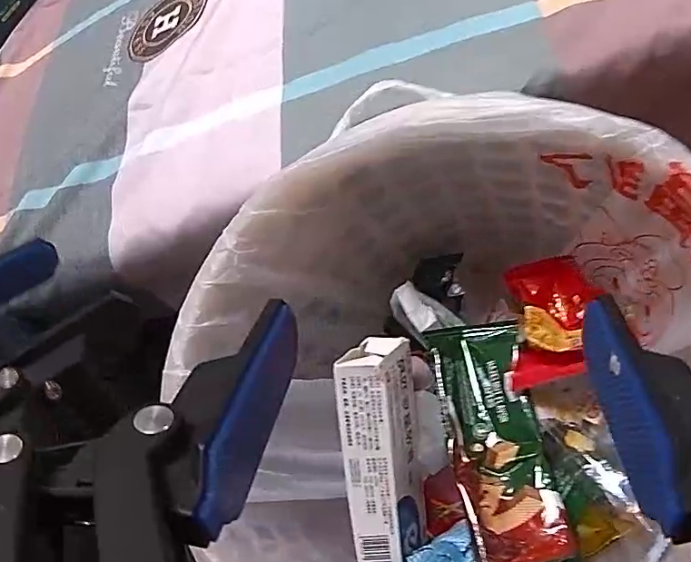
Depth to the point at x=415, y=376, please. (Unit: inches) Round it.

12 inches

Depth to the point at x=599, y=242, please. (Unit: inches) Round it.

10 inches

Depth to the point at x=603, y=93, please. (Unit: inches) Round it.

10 inches

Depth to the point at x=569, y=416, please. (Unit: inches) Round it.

11 inches

